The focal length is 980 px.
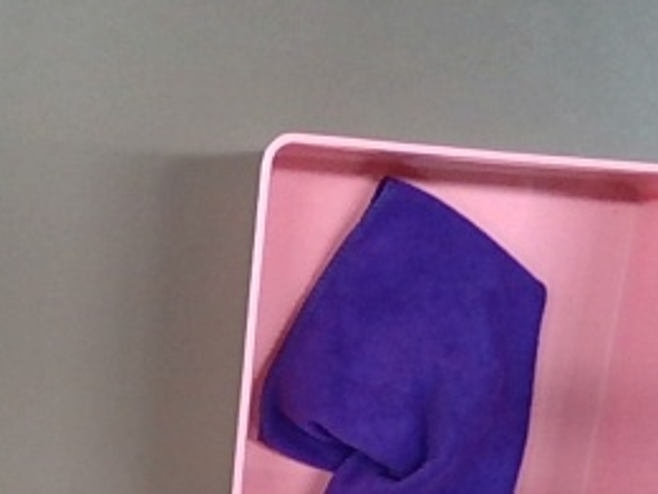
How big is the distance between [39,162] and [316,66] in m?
0.165

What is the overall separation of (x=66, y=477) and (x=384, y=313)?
0.704 ft

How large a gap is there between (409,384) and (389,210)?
0.100 metres

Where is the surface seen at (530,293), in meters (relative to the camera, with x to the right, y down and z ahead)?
(0.116, 0.029, 0.595)

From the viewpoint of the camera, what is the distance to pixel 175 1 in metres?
0.551

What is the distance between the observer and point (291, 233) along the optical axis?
1.890ft

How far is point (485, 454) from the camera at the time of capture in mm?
585

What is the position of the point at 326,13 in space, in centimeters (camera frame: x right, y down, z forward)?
(-0.3, -12.7, 56.5)

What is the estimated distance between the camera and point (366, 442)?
56.5 cm

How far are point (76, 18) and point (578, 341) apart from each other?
1.143 feet

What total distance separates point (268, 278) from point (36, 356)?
0.144 meters

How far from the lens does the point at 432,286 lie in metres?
0.578

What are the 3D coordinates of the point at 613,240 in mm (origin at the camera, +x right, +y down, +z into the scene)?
(165, -2, 608)

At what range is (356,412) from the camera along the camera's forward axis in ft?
1.856

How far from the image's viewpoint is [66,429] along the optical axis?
0.566 meters

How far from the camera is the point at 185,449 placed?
1.902 feet

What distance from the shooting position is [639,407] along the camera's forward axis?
1.915 ft

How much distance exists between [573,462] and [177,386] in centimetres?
25.1
